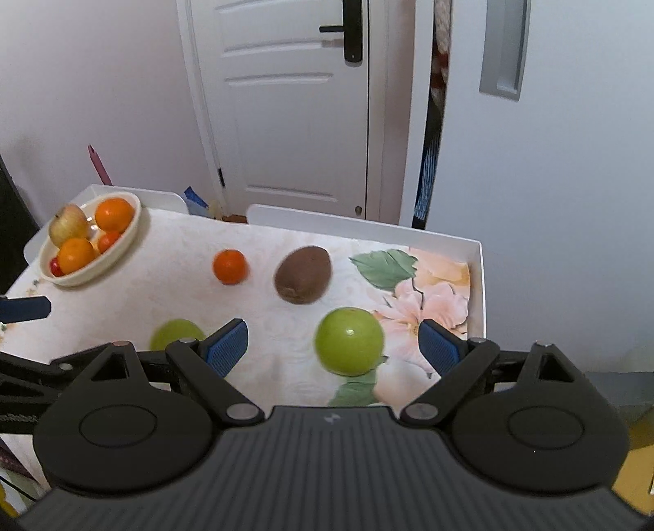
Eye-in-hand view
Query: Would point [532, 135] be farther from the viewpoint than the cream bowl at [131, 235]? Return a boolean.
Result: false
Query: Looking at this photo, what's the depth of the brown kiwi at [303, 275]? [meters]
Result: 0.275 m
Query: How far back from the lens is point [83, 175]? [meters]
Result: 0.756 m
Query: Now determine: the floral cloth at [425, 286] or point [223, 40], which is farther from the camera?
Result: point [223, 40]
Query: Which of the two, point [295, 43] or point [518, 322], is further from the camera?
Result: point [295, 43]
